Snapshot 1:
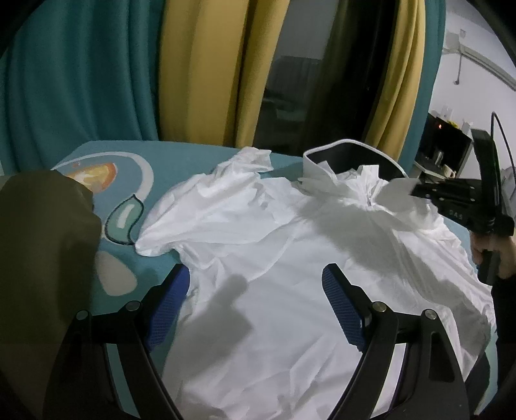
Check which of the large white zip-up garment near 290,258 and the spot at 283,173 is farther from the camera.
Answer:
spot at 283,173
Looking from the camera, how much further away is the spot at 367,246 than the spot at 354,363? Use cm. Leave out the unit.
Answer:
12.9
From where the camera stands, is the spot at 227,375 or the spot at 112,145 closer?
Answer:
spot at 227,375
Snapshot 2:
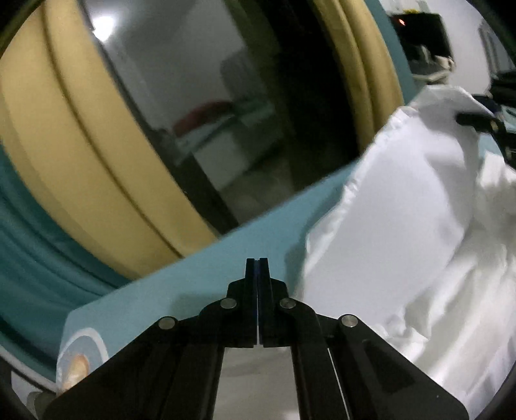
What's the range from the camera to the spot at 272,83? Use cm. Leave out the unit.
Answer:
80.4
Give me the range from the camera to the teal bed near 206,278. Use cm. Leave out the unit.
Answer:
24.3
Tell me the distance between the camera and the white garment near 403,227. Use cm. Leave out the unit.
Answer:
16.9
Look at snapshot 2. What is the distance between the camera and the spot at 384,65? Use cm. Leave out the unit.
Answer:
41.6
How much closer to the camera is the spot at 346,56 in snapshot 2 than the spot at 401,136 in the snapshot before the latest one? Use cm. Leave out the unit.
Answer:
23.1
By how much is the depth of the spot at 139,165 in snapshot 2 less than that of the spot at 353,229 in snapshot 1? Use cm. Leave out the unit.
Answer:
4.8
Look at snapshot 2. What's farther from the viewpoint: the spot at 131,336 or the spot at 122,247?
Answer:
spot at 122,247
